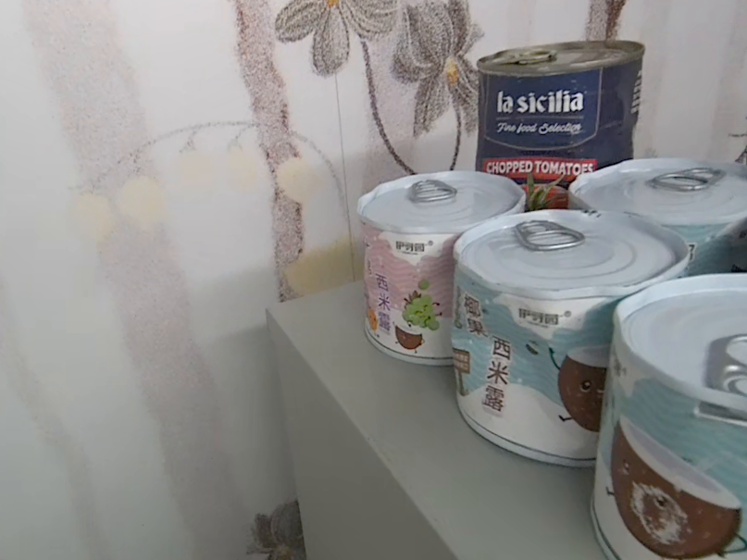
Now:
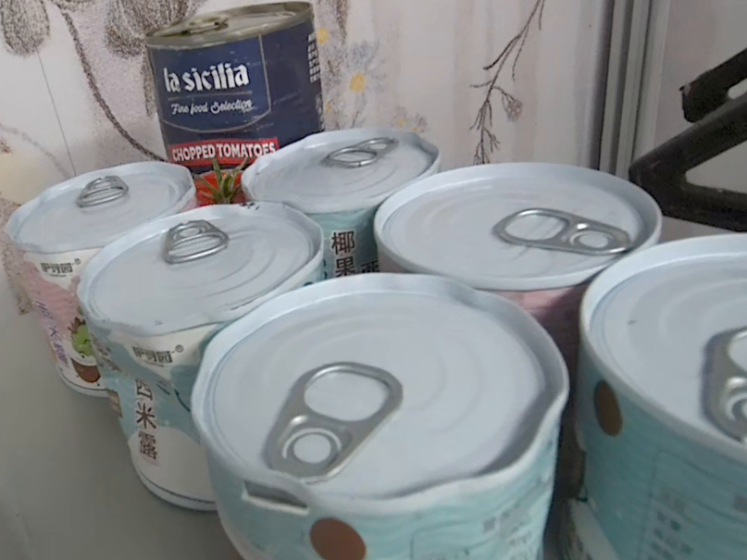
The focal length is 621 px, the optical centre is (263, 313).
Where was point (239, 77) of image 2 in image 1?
[574, 103]
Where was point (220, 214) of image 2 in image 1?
[561, 217]
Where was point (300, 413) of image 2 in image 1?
[730, 363]
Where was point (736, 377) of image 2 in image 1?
out of view
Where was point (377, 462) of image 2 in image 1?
out of view
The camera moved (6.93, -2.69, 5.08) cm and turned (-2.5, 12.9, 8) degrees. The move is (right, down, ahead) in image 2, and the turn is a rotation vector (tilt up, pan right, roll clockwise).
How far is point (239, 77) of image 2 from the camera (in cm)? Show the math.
Match in image 1: (574, 103)
Lens distortion: small, but non-square pixels can throw off triangulation
Depth by eye ≈ 24.3 cm
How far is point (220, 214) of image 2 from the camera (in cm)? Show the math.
Match in image 1: (561, 217)
Lens distortion: small
With the camera's turn undone = (561, 217) rotated by (2.5, -12.9, -8) degrees = (389, 169)
Disparity in x = 389 - 220 = 169 px
Pixels from centre = 389 - 263 = 126 px
Depth = (focal length * move right - pixels from centre * move ahead) / disparity = (621 * 6.93 - 126 * 5.08) / 169 = (4303.53 - 640.08) / 169 = 3663.45 / 169 = 21.7 cm
